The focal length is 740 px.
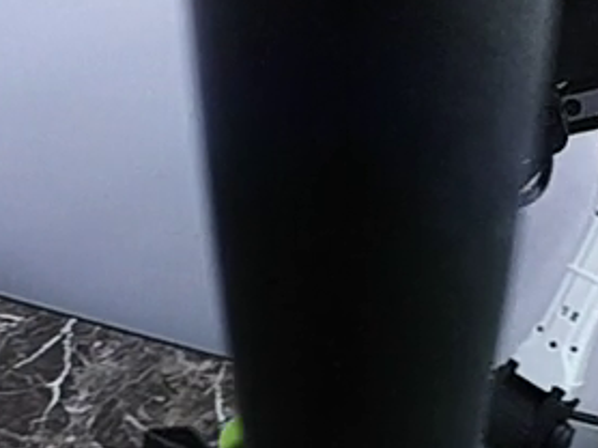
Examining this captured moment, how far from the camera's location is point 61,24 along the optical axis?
0.760m

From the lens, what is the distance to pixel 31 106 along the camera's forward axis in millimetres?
790

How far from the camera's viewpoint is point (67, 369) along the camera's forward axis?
2.281 ft

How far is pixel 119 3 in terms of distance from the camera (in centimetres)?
74.8

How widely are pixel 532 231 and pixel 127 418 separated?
1.588ft

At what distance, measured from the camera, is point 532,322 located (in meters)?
0.848

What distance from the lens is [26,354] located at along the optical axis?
700mm

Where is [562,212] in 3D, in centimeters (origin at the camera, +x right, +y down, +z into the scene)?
(29.7, -1.8, 80.0)

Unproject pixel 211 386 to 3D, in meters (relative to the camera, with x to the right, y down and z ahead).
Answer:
(-0.089, 0.164, 0.735)

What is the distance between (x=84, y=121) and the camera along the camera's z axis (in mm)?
793

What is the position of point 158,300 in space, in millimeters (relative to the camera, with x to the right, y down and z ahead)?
(-166, 88, 855)

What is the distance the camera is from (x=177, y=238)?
827 millimetres

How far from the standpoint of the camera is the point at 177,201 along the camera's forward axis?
0.814 metres
